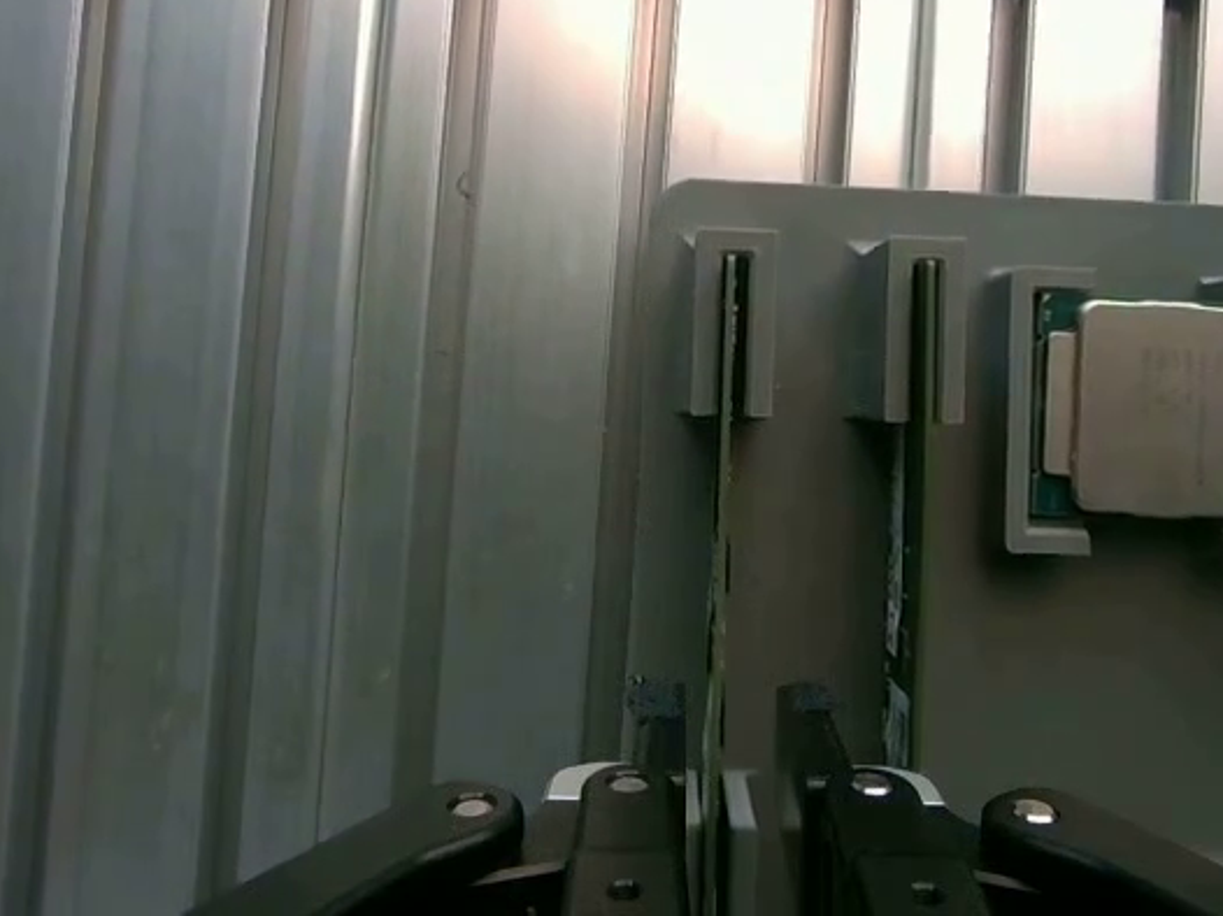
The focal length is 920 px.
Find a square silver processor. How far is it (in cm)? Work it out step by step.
Position in the image: (1166, 370)
Edge pixels: (1162, 517), (1171, 303)
Size in pixels = sqrt((1171 - 1162)^2 + (517 - 303)^2) = 214 px
True size: about 4.3 cm
Distance from the camera = focal length * true size / size in pixels = 920 * 4.3 / 214 = 18.5 cm
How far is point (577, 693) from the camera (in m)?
0.195
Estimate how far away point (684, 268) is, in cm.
19.0
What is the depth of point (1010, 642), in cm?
19.2
